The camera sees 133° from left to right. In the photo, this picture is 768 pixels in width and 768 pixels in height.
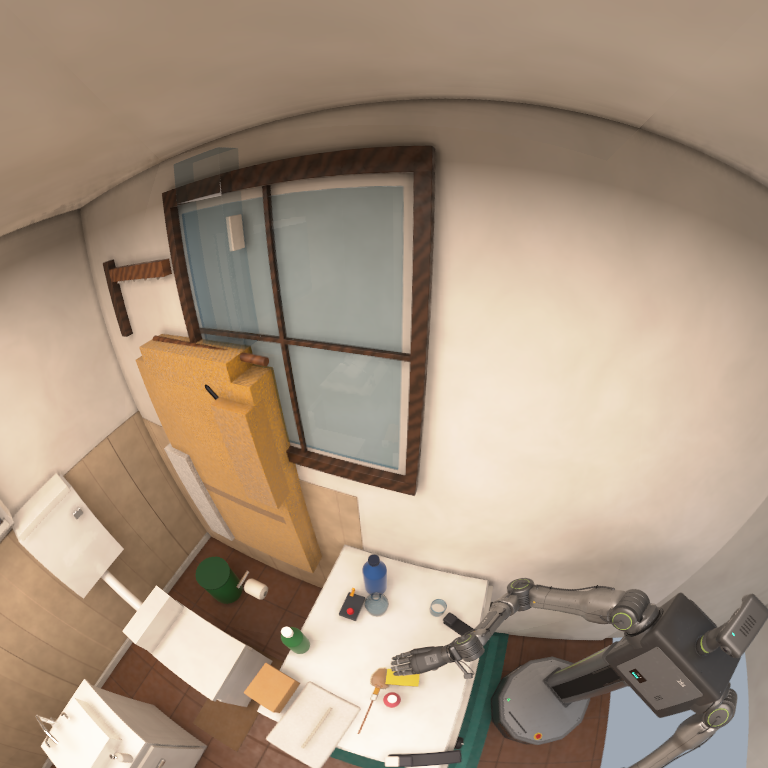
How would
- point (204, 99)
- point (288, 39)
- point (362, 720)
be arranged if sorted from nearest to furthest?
point (288, 39) < point (204, 99) < point (362, 720)

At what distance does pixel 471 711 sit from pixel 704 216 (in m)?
2.507

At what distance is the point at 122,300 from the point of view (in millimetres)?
1173

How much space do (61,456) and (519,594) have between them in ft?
7.325

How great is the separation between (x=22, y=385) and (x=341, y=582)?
183.5 cm

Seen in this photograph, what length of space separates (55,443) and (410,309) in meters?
1.873

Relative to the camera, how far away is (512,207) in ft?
1.947

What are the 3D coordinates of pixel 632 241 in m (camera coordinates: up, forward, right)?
(0.309, 0.527, 0.539)

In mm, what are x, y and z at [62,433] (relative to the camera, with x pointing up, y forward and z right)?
(-261, 1139, -1696)

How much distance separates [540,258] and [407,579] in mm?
1404

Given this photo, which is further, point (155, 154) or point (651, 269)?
point (155, 154)

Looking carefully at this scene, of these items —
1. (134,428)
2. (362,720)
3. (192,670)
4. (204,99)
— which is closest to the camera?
(204,99)

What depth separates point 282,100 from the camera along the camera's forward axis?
18.84 inches

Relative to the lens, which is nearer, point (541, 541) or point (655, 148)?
point (655, 148)

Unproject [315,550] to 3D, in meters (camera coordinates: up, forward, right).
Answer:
(-0.903, 1.611, -0.372)

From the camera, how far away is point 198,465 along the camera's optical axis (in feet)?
4.548

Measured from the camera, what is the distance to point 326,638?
109.3 cm

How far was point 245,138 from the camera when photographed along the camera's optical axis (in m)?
0.666

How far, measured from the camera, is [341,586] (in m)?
1.317

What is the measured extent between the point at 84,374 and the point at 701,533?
9.939ft

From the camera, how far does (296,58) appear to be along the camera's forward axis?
0.297 m

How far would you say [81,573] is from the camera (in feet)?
3.403

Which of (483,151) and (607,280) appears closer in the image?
(483,151)
